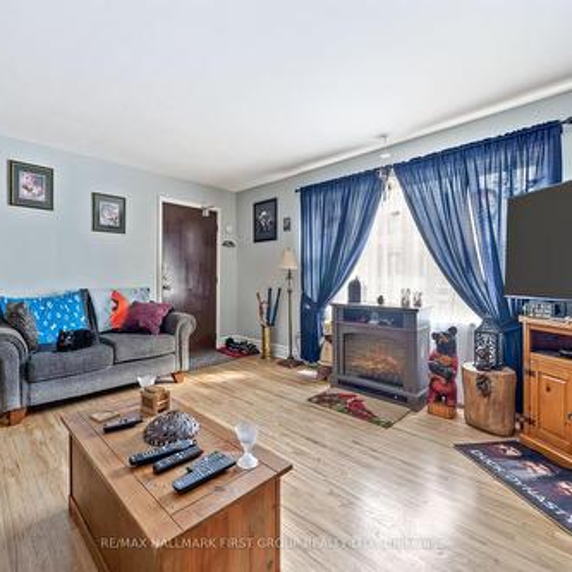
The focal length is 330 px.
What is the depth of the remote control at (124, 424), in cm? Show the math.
Edges: (102, 427), (142, 417)
Real size across the line of sight ≈ 18.3 cm
Size in the image = √((142 - 102)² + (427 - 417)²) = 41 px
Depth = focal length × real size / size in the image = 330 × 18.3 / 41 = 147.3 cm
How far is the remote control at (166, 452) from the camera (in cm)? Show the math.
Edges: (129, 464), (194, 439)
Real size across the line of sight ≈ 25.6 cm
Size in the image = √((194 - 129)² + (464 - 439)²) = 70 px
Depth = focal length × real size / size in the image = 330 × 25.6 / 70 = 120.7 cm
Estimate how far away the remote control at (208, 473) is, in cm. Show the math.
Edges: (173, 489), (233, 457)
Real size across the line of sight ≈ 22.3 cm
Size in the image = √((233 - 173)² + (489 - 457)²) = 68 px
Depth = focal length × real size / size in the image = 330 × 22.3 / 68 = 108.2 cm
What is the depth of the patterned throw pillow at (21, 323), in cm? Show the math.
Edges: (9, 302), (36, 349)
Real size across the line of sight ≈ 42.5 cm
Size in the image = √((36 - 9)² + (349 - 302)²) = 54 px
Depth = focal length × real size / size in the image = 330 × 42.5 / 54 = 259.7 cm
